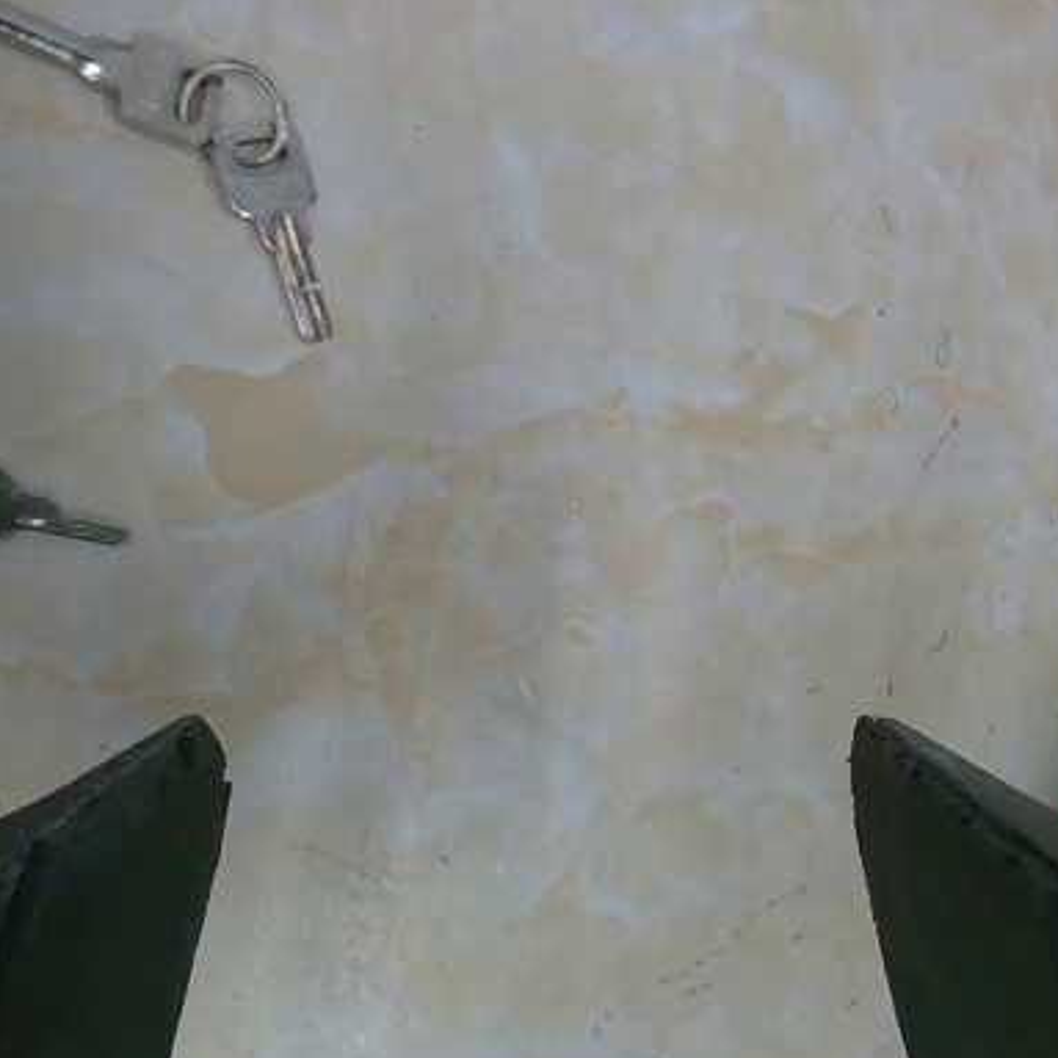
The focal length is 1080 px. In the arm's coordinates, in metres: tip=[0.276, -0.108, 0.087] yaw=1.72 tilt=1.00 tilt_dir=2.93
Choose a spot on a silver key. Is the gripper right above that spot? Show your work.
Silver key: pixel (142, 70)
Going straight down, the gripper lands at: (361, 718)
Offset right in the image ≈ -0.045 m
Offset up in the image ≈ 0.117 m
Image right, in the arm's axes = (cos(yaw), sin(yaw)) = (cos(1.72), sin(1.72)) = (-0.149, 0.989)
Image up, in the arm's axes = (-sin(yaw), cos(yaw)) = (-0.989, -0.149)
Move = offset right · image right + offset up · image up = -0.045 · (-0.149, 0.989) + 0.117 · (-0.989, -0.149) = (-0.109, -0.062) m
Target = tip + move = (0.276, -0.108) + (-0.109, -0.062) = (0.167, -0.170) m
Distance to move = √((-0.109)² + (-0.062)²) = 0.125 m
Lined up (within 0.02 m)? 0.125 ≥ 0.02, so no
